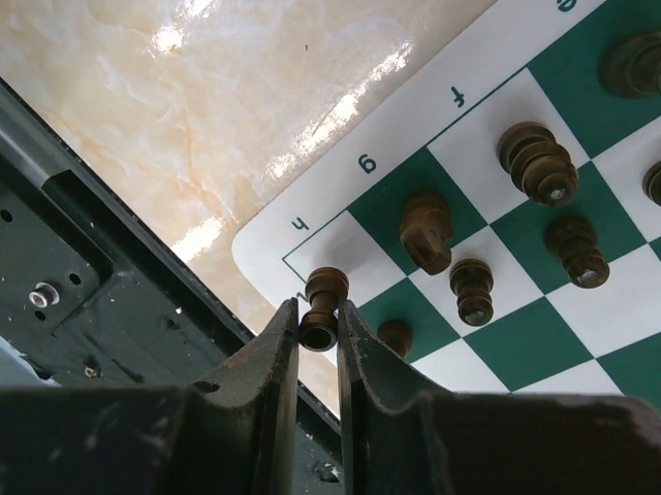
- Relative to the board near 524,64, is the camera's pointing error a leftward one?
= yes
- Viewed in portrait after an anticlockwise quarter-turn, does the dark brown pawn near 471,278 lie toward the top or bottom?
= top
